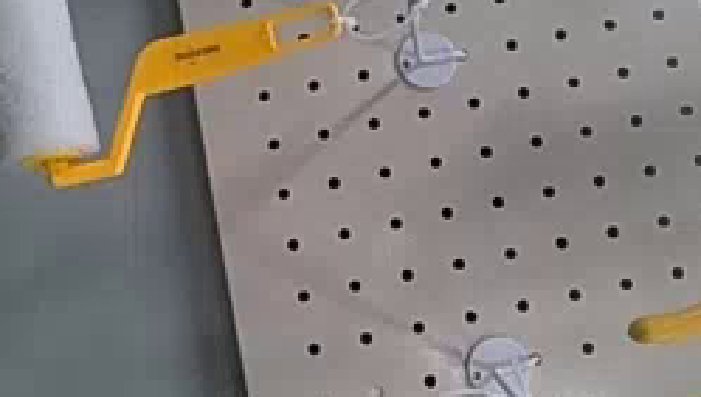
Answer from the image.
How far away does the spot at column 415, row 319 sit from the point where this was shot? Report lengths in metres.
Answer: 0.334m
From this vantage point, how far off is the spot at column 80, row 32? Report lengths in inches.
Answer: 15.2in
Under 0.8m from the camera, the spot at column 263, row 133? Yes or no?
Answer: yes
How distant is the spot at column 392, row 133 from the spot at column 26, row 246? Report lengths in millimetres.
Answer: 236mm
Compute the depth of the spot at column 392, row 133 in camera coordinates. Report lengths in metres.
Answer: 0.347m
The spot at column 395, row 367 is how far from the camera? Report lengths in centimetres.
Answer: 33.0cm
